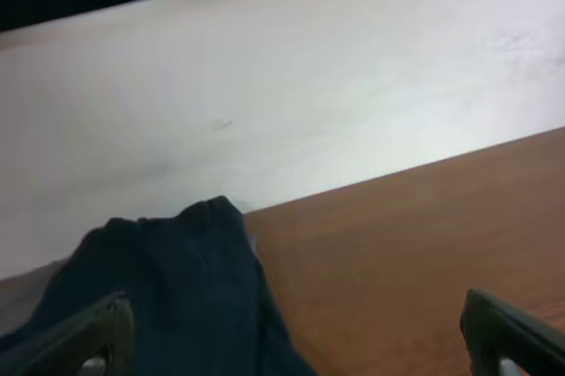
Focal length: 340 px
Tell me the along-axis distance from the gripper's tips to the navy cloth at [179, 261]. Answer in meters. Digits only.
Answer: 0.259
For alignment with the navy cloth at [179, 261], is a left correction of the hand required? Yes or no?
Answer: yes
